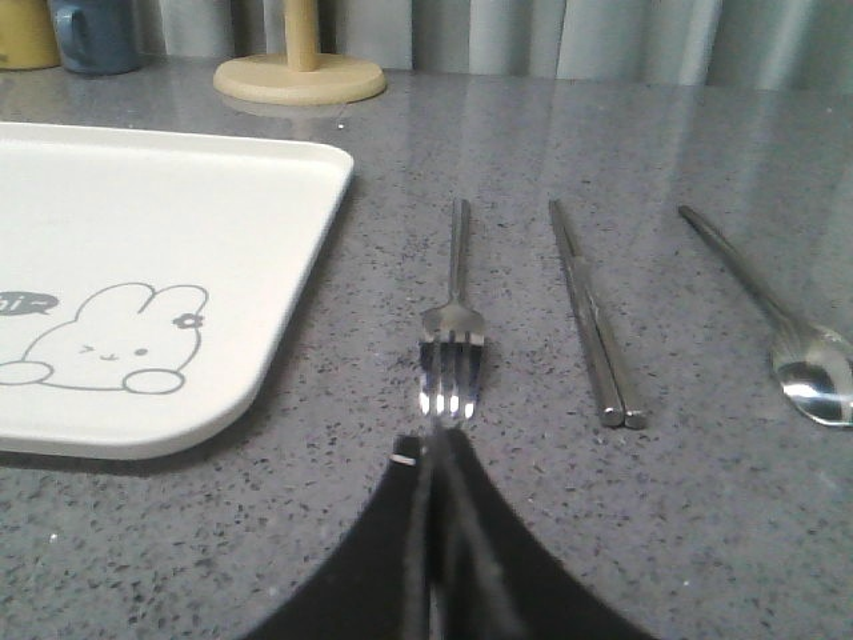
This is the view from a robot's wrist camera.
Input: Of the gripper's right or left sides in the wrist camera view, which one has the spoon at pixel (779,328)?
Output: right
Input: Would the knife at pixel (592,320) sit on the left once the photo is rotated through 180 degrees?
Output: yes
Input: Tap the spoon at pixel (779,328) on its side nearest the fork at pixel (456,320). Does it scoot left or right as the camera sees it?
Output: right
Input: Is it wrong to say the fork at pixel (456,320) isn't to the right of the knife at pixel (592,320)?
Output: no
